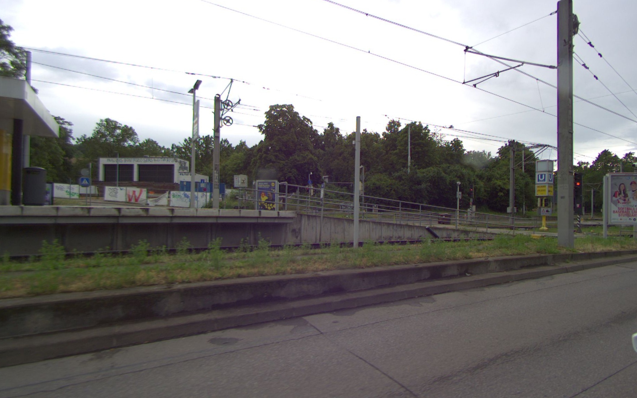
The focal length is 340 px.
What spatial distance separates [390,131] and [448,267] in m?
59.8

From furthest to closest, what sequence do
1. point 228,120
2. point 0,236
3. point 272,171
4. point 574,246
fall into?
point 272,171
point 228,120
point 574,246
point 0,236

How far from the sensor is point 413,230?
568 inches

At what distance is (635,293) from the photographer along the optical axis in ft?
19.4

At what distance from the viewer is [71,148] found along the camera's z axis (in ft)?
250

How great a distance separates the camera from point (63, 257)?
17.1 ft

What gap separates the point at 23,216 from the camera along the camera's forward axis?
24.2 feet

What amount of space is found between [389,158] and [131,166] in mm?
49182

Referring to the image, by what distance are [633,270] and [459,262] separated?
5.10 m

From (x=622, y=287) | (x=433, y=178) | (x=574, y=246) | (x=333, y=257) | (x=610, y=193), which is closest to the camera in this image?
(x=333, y=257)

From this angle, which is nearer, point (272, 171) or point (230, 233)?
point (230, 233)

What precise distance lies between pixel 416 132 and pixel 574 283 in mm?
47565

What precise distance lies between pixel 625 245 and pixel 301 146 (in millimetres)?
32778

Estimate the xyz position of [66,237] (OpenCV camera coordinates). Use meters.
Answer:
(-6.10, 0.88, 8.24)

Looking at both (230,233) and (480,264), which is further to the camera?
(230,233)

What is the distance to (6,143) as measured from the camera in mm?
9458

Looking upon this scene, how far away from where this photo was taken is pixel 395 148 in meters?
52.1

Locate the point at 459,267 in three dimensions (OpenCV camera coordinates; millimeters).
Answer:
(2777, 1309, 6708)

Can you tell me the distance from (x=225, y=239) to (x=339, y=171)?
42745mm

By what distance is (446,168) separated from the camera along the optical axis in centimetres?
4360

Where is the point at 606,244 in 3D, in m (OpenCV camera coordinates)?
(9.06, 1.37, 10.69)

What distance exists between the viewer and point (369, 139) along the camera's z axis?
185ft

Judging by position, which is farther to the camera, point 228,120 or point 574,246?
point 228,120
